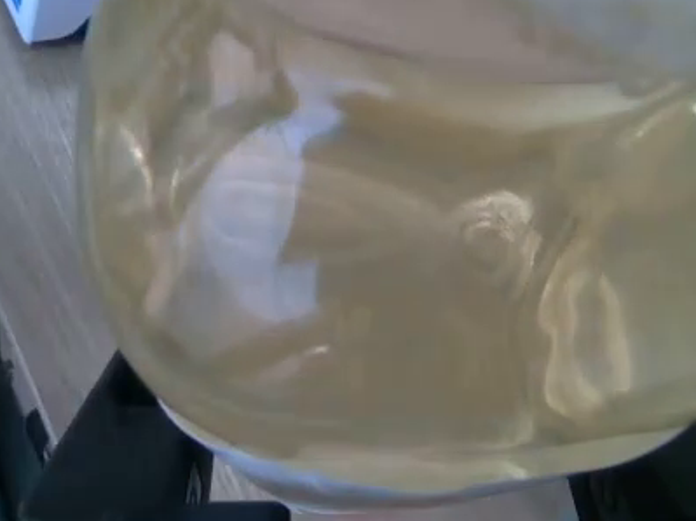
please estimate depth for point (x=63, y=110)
Roughly 13.7 in.

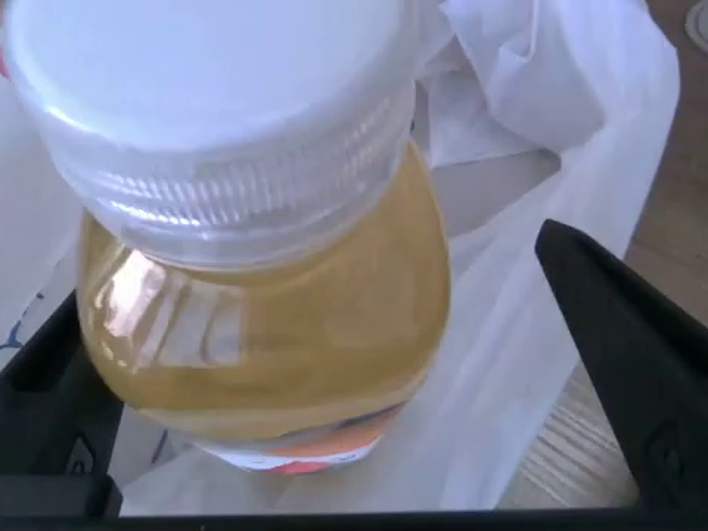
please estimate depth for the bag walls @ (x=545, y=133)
Roughly 9.2 in.

